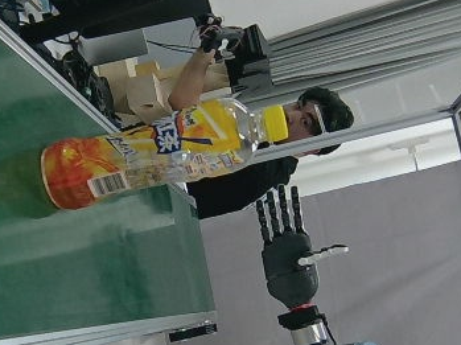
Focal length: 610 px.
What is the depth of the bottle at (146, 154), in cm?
55.6
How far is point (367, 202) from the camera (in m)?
1.66
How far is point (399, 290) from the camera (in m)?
1.62
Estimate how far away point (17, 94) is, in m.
0.52
